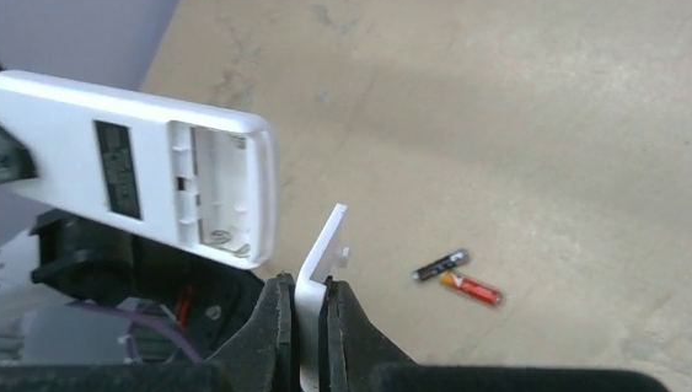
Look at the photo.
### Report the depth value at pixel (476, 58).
Approximately 41.8 centimetres

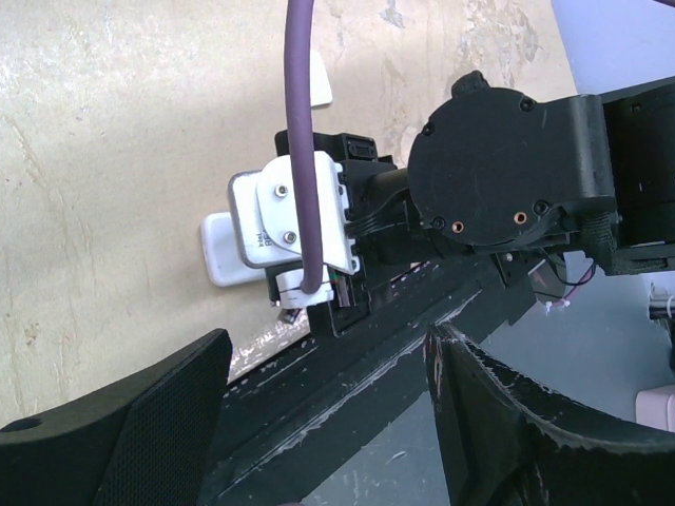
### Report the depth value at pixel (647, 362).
Approximately 73.2 centimetres

